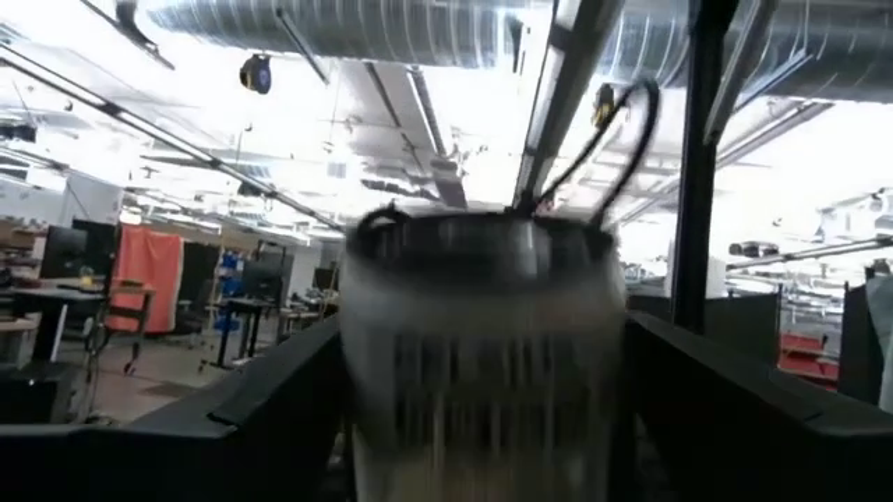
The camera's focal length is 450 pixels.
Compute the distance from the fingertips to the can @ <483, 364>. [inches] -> Around 1.2 inches
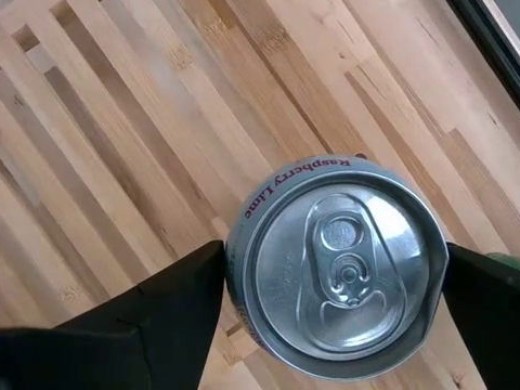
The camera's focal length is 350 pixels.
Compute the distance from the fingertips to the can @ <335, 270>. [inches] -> Around 0.6 inches
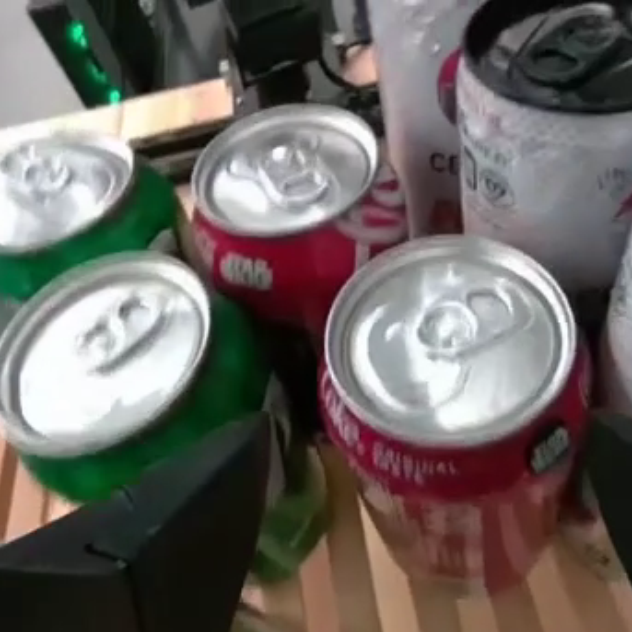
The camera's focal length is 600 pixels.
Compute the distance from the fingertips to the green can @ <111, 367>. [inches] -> Around 3.1 inches
